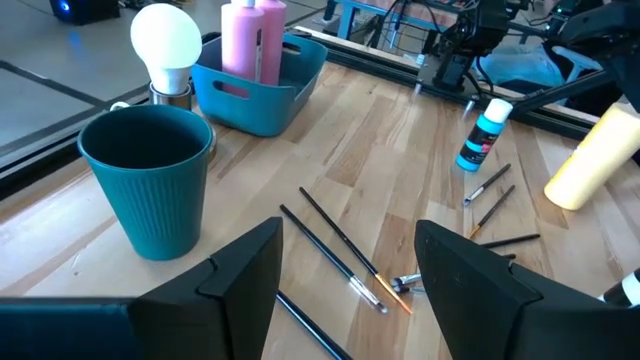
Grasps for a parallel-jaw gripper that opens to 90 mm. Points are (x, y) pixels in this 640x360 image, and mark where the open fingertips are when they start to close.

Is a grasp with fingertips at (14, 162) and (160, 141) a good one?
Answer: No

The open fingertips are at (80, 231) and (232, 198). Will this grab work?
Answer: No

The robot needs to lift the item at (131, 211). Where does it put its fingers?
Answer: [[81, 177], [218, 159]]

